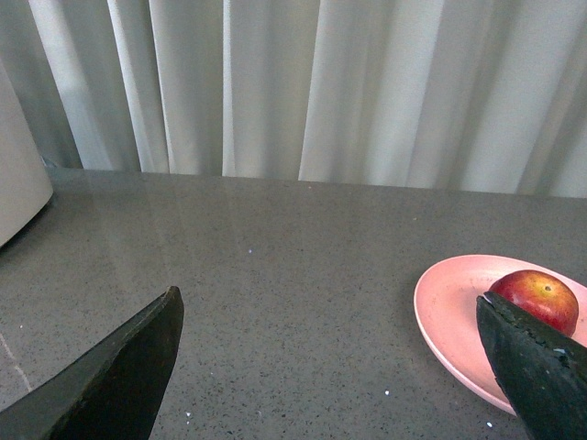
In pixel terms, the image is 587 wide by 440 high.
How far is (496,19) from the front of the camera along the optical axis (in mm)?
564

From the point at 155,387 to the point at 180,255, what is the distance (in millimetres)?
458

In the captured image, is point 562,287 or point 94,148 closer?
point 562,287

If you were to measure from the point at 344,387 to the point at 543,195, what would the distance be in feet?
1.981

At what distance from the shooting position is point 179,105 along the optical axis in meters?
0.671

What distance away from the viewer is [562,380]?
72 mm

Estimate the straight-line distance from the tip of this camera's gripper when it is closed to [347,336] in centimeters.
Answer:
31.4

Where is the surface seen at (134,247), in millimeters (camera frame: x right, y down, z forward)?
(-236, 34, 543)

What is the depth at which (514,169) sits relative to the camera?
2.206ft

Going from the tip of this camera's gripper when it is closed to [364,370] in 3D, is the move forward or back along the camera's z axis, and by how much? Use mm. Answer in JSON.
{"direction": "forward", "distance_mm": 256}

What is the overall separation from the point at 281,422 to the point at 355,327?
0.440 feet

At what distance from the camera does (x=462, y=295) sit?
44.5 centimetres

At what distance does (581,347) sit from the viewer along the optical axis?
0.245 ft

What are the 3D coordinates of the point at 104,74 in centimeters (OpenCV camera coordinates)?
(-35.4, -28.3, 68.0)

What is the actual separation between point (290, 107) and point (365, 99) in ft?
0.450

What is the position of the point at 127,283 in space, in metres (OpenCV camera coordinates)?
(-0.214, 0.076, 0.473)

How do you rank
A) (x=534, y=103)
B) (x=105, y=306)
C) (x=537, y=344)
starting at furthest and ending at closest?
(x=534, y=103), (x=105, y=306), (x=537, y=344)

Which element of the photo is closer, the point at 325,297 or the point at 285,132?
the point at 325,297

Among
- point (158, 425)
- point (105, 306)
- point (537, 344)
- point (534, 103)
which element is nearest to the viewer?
point (537, 344)

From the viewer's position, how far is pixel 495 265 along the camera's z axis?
0.470 m

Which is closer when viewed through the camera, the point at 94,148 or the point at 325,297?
the point at 325,297

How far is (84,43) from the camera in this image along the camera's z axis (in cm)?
63.9

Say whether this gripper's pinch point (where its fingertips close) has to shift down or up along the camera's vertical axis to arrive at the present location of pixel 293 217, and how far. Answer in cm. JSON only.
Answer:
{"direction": "up", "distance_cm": 3.4}

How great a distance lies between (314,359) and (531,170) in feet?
1.900

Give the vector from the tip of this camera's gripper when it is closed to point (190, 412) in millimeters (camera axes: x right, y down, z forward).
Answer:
(-100, 144, 220)

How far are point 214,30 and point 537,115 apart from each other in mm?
564

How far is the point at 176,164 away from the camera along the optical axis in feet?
2.472
